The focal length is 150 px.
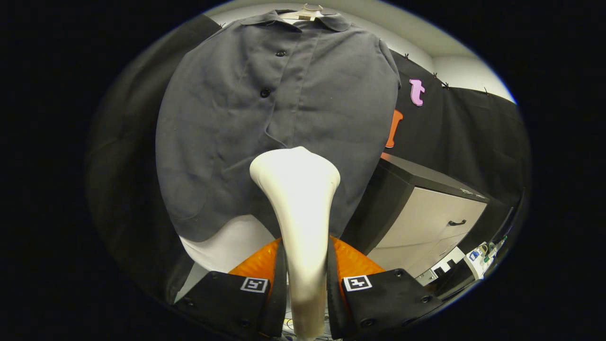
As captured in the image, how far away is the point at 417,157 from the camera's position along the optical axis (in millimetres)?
1107

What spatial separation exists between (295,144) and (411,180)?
0.617 ft

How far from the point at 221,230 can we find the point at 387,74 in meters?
0.474

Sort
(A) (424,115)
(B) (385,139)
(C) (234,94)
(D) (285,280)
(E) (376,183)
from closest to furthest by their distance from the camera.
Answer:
(D) (285,280)
(C) (234,94)
(B) (385,139)
(E) (376,183)
(A) (424,115)

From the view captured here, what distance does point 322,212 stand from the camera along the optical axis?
13.3cm

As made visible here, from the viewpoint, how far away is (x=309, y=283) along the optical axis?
9.0 centimetres

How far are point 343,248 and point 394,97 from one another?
0.302 metres

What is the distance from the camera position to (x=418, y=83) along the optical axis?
82.0cm

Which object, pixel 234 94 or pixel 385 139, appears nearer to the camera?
pixel 234 94

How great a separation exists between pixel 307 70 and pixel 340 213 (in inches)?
11.85

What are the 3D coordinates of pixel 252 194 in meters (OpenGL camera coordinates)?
(-0.089, -0.033, -0.239)

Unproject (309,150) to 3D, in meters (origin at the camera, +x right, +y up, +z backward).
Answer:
(0.003, 0.047, -0.240)

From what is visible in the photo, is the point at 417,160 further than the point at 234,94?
Yes

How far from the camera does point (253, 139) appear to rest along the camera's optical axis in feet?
0.733

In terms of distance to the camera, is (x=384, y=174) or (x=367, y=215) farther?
(x=367, y=215)

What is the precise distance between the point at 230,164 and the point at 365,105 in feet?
0.824

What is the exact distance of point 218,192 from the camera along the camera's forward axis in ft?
0.751

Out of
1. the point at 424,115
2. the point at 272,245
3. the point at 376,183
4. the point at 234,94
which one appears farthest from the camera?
the point at 424,115

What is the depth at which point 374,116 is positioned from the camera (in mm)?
232

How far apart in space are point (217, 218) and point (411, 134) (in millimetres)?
1361

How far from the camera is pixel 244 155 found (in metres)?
0.226

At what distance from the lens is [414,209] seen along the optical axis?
0.218m

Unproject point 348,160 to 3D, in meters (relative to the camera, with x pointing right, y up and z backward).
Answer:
(0.067, 0.030, -0.248)
